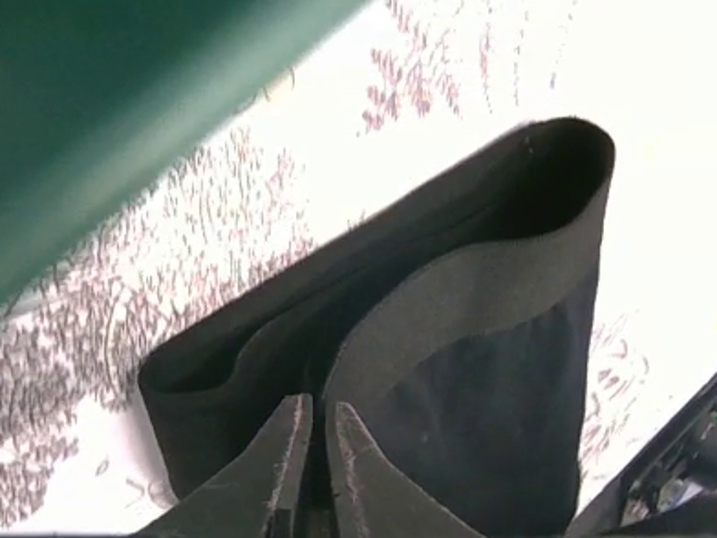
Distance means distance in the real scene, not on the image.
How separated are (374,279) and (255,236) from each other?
40 millimetres

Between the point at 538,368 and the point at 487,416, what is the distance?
0.028 metres

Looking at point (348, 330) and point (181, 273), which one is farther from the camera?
point (348, 330)

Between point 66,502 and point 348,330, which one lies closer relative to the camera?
point 66,502

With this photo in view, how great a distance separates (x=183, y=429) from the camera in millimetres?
161

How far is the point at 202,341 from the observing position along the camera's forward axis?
161 mm

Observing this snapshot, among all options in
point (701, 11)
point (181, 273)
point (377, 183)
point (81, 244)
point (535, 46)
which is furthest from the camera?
point (701, 11)

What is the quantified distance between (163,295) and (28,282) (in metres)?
0.031

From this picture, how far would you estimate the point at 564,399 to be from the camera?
295 millimetres

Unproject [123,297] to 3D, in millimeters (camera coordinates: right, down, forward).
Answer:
(-49, 6, 148)

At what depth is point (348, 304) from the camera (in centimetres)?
19.0

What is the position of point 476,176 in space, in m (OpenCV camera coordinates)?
(0.034, -0.026, 0.211)

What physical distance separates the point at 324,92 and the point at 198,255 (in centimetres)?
4.6

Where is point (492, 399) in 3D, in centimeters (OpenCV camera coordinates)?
(4.8, 4.7, 25.6)

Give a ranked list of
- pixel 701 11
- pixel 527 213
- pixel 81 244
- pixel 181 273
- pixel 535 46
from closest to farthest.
pixel 81 244 → pixel 181 273 → pixel 535 46 → pixel 527 213 → pixel 701 11

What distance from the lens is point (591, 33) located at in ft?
0.760

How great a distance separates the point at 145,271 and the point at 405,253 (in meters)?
0.077

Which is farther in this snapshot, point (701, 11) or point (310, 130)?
point (701, 11)

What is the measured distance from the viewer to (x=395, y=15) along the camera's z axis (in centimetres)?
17.2

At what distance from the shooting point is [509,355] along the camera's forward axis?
25.0 cm

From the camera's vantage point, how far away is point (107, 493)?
0.163 metres

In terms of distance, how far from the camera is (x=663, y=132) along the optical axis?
29.5cm

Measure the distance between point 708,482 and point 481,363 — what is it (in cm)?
34.7
